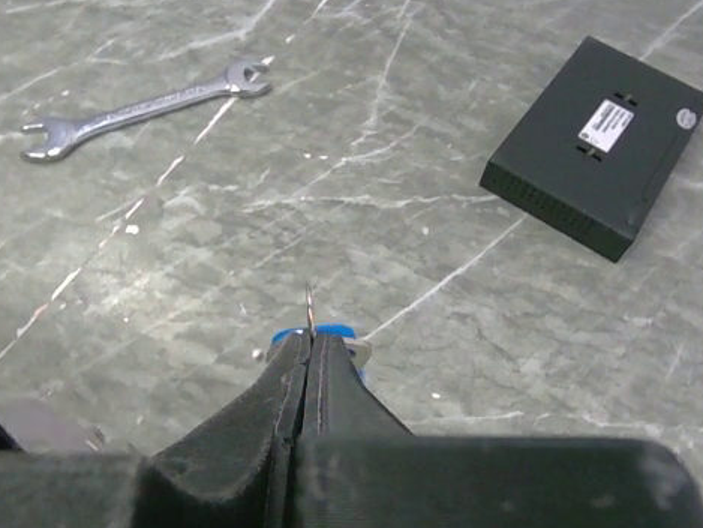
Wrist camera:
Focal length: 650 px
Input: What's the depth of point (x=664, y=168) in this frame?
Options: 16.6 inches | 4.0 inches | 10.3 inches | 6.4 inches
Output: 16.6 inches
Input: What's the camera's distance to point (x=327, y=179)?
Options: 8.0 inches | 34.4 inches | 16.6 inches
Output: 16.6 inches
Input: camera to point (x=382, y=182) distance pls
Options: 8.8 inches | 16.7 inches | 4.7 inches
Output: 16.7 inches
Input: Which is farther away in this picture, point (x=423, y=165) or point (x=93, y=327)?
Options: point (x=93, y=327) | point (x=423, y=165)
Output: point (x=423, y=165)
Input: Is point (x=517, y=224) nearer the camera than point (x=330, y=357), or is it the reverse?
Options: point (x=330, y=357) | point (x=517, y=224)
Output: point (x=330, y=357)
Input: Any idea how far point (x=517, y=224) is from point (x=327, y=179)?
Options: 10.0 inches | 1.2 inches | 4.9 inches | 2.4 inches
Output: 4.9 inches
